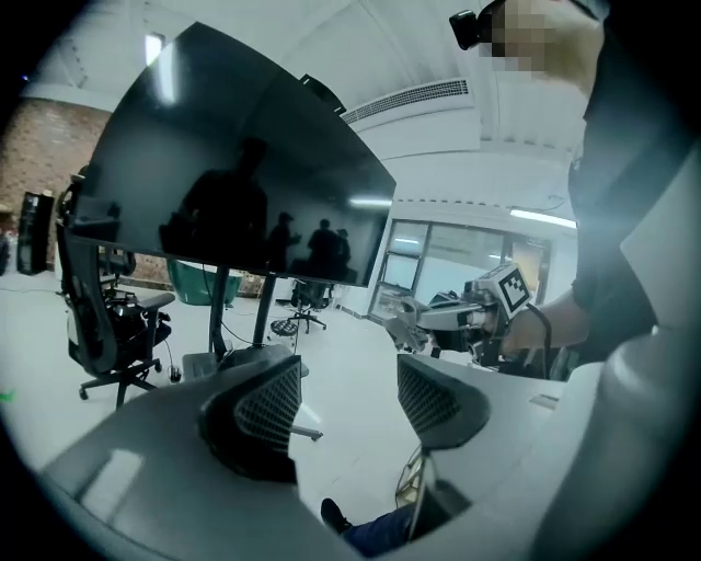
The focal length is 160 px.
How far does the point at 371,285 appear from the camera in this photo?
13.881ft

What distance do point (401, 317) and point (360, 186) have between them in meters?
0.734

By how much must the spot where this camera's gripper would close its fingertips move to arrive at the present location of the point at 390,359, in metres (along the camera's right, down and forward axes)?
(0.567, 1.172, 2.163)

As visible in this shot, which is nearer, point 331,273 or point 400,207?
point 331,273

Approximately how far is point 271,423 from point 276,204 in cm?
57.3

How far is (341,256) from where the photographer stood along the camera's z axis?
78.4 centimetres

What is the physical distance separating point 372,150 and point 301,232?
2.031m

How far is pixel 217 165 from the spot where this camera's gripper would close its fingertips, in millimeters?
561

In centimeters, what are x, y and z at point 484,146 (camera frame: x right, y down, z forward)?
(149.2, -147.7, 125.6)

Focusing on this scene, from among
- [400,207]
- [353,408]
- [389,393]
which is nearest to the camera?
[353,408]

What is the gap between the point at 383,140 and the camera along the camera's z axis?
1622 millimetres

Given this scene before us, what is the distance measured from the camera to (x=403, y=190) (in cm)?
318.3

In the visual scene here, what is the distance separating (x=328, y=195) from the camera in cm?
63.6

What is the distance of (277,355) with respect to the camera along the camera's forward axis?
0.678m

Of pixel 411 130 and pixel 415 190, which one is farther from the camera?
pixel 415 190

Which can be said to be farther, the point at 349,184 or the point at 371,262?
the point at 371,262

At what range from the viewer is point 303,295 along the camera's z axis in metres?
2.538

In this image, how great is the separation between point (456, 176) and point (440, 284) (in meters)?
2.191

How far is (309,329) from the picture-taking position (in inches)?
103.88

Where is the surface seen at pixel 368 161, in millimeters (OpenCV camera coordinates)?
(88, -603, 755)

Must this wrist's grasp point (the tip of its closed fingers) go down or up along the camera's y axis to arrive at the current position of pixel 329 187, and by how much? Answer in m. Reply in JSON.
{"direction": "up", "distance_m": 0.422}

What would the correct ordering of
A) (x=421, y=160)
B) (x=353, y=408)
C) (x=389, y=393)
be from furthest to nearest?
(x=421, y=160) → (x=389, y=393) → (x=353, y=408)

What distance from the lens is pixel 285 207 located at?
1.701 feet

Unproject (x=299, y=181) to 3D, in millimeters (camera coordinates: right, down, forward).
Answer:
(-185, -343, 527)

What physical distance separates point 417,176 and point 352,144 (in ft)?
8.285

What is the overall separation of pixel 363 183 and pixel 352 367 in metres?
1.884

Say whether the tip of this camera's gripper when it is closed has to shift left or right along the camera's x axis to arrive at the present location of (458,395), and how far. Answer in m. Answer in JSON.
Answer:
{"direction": "right", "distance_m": 0.030}
